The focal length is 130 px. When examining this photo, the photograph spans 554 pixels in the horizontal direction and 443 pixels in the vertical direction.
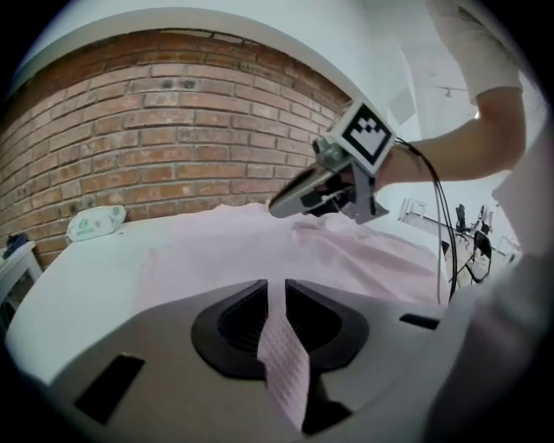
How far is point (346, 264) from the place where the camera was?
18.7 centimetres

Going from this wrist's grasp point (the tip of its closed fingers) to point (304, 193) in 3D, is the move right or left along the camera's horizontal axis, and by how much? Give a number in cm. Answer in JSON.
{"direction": "right", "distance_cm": 2.5}

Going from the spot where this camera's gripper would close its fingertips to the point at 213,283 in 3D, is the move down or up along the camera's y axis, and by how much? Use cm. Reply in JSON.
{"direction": "down", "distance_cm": 2.6}

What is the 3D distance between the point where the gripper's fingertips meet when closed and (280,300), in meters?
0.041

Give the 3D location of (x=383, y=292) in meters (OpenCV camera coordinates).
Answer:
(0.148, 0.104, 0.136)

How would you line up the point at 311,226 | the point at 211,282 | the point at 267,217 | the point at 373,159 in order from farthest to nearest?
1. the point at 267,217
2. the point at 311,226
3. the point at 211,282
4. the point at 373,159

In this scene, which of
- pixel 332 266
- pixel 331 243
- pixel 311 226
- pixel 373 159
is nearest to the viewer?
pixel 373 159

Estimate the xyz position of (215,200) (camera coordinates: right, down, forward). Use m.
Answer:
(-0.220, -0.063, 0.442)

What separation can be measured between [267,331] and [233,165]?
0.470 metres

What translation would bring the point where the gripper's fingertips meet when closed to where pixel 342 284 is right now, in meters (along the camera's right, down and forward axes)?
(0.081, 0.037, 0.046)

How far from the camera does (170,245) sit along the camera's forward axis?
21.4 cm

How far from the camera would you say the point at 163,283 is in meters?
0.133

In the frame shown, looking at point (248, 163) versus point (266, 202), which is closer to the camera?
point (248, 163)

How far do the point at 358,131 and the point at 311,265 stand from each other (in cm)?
18.3

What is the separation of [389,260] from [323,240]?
140mm

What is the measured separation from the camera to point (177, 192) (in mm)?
363

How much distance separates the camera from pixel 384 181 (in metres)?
0.161

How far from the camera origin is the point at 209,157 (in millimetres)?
381

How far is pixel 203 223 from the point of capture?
314 mm

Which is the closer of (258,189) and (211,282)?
(211,282)

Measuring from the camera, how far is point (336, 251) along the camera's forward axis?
0.214m

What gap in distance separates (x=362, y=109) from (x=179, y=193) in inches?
19.34

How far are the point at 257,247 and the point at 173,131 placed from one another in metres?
0.432

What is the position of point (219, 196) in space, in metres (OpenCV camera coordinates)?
(-0.208, -0.076, 0.445)

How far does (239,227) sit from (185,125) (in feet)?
1.214

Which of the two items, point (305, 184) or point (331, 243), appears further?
point (331, 243)

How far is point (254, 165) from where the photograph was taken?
1.562 ft
